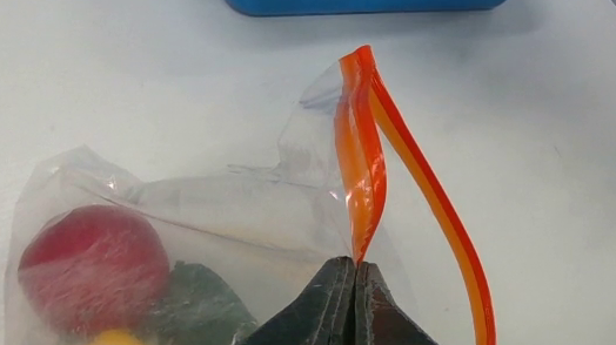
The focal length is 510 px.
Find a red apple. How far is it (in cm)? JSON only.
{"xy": [93, 261], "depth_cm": 27.1}
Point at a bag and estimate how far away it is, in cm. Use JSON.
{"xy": [155, 265], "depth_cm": 29.1}
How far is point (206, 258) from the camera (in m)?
0.33
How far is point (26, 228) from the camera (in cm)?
31.8
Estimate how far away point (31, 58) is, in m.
0.37
